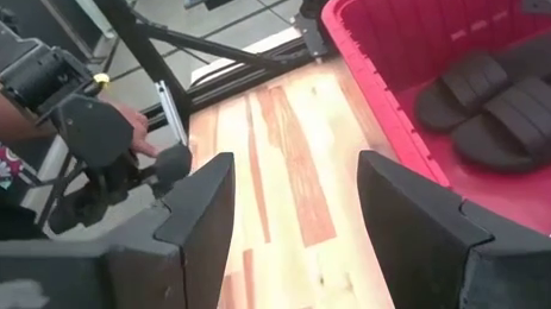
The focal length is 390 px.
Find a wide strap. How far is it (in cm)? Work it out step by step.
Position in the image: (475, 79)
Edge pixels: (455, 96), (497, 63)
Apparent size = sqrt((497 - 455)^2 + (96 - 63)^2) = 53 px
True size ≈ 6.8 cm
Depth = focal length * true size / apparent size = 390 * 6.8 / 53 = 50.0 cm
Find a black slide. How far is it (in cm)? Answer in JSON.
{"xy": [540, 120], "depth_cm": 44.2}
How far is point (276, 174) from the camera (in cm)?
62.3
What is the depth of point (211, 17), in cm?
340.2
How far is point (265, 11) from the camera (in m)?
3.043
